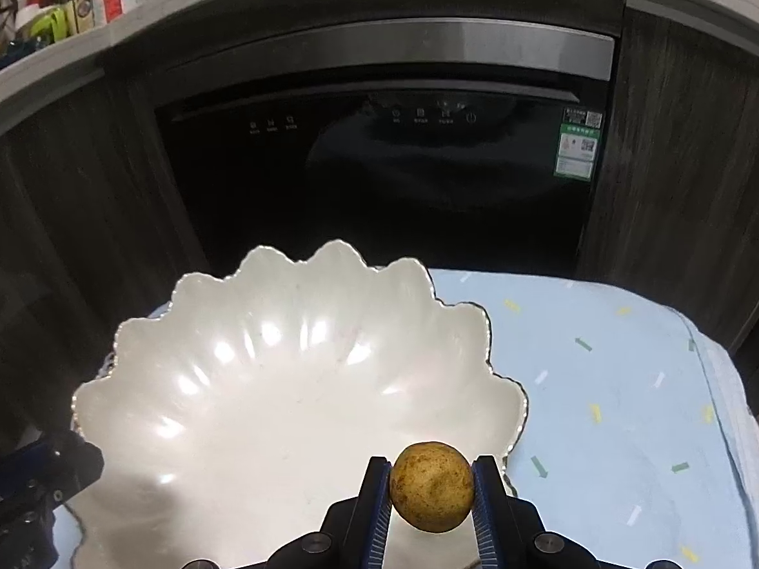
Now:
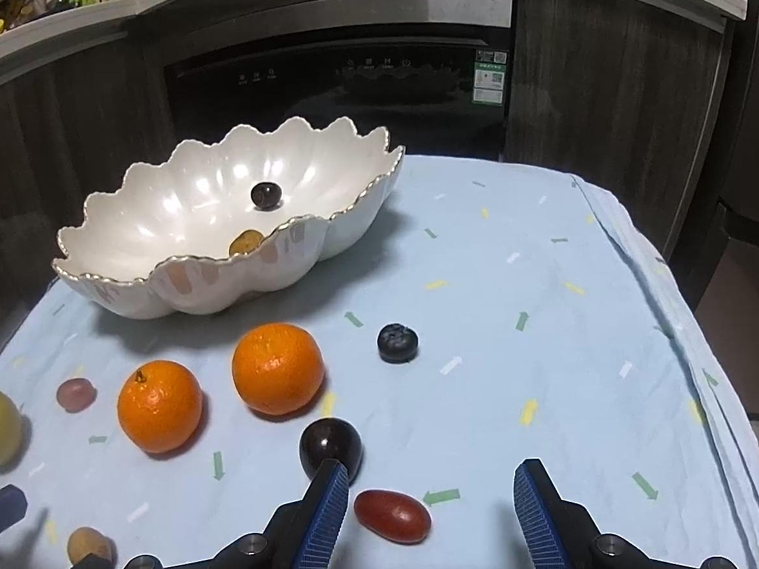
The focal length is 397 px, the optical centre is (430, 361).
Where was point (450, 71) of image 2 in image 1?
[528, 131]
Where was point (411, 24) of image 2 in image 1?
[477, 65]
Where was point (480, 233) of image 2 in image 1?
[597, 465]
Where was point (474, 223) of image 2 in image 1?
[589, 443]
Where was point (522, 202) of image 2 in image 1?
[638, 389]
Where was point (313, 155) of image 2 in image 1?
[370, 310]
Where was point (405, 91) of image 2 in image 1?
[469, 152]
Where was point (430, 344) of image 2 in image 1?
out of view
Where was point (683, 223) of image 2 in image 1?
out of view
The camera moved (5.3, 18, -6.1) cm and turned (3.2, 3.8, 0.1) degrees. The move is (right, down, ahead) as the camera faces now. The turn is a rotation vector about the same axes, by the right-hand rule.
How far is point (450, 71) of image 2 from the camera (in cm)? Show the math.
Match in image 1: (528, 131)
Lens distortion: too large to triangulate
Depth by eye: about 44.8 cm
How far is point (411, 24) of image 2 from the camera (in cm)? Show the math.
Match in image 1: (477, 65)
Lens distortion: too large to triangulate
Depth by eye: about 39.9 cm
